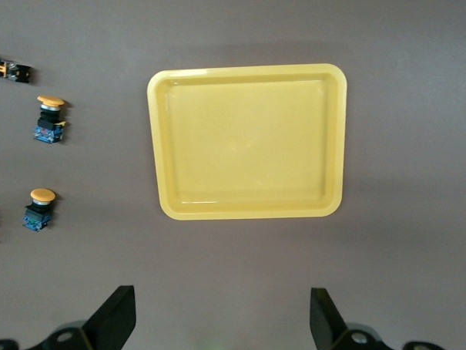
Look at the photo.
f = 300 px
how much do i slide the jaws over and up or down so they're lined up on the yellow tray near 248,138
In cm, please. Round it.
Right 2 cm, up 10 cm

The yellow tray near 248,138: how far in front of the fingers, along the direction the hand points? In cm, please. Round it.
39 cm

